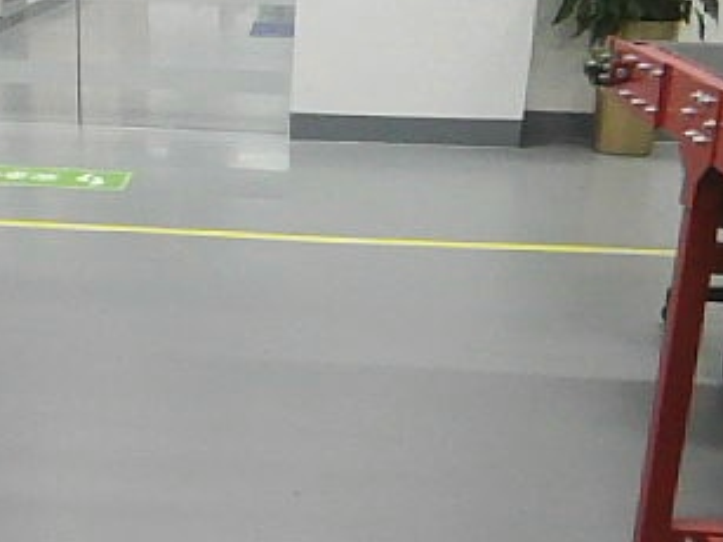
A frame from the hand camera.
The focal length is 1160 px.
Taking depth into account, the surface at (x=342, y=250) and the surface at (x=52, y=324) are 1.00m apart.
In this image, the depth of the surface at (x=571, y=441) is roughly 2.29m.
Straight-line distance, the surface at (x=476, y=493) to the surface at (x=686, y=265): 0.62m.
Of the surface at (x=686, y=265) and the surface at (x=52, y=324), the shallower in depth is the surface at (x=686, y=265).
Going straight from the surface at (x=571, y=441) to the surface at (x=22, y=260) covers 1.61m.
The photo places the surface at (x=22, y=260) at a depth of 3.12m.
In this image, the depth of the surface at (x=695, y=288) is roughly 1.65m.
